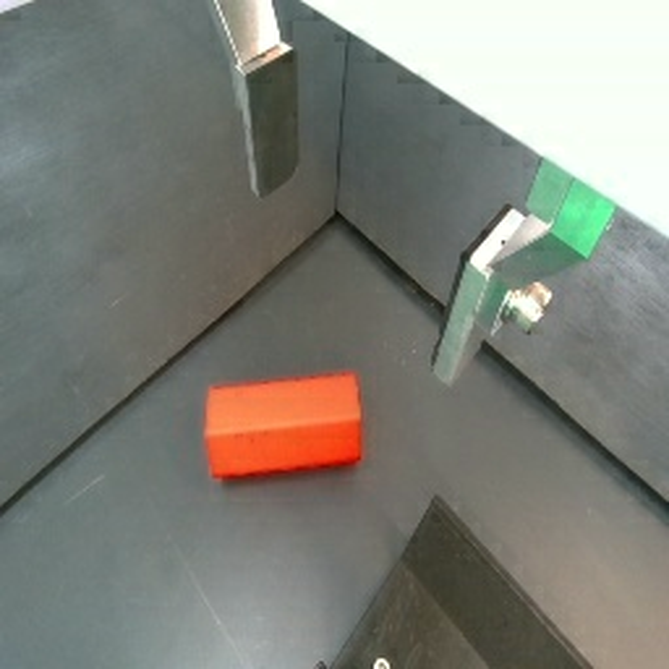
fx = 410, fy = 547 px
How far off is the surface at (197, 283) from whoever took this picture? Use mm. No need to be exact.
The surface at (197, 283) sits about 340 mm away.
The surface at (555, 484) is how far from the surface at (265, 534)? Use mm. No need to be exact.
Looks like 207 mm.
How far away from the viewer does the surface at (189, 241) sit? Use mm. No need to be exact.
The depth is 335 mm.
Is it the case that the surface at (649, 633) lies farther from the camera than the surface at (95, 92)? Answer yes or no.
No
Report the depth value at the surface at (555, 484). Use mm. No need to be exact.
I'd estimate 291 mm.
